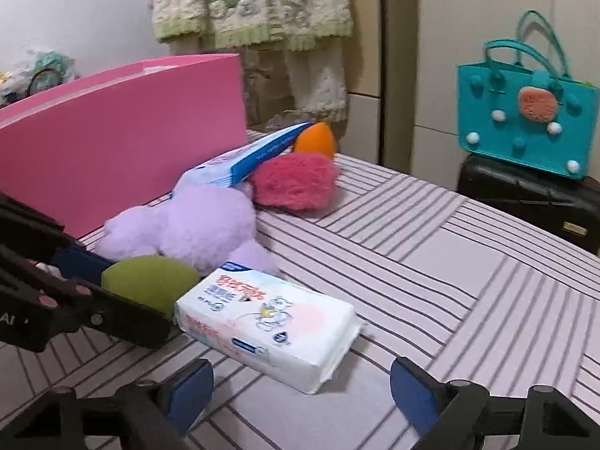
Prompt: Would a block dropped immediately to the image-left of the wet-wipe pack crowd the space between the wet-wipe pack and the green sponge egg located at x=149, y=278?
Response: yes

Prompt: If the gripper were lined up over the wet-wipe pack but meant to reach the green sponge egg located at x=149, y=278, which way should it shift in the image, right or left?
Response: left

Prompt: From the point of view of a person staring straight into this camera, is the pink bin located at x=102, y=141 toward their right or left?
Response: right

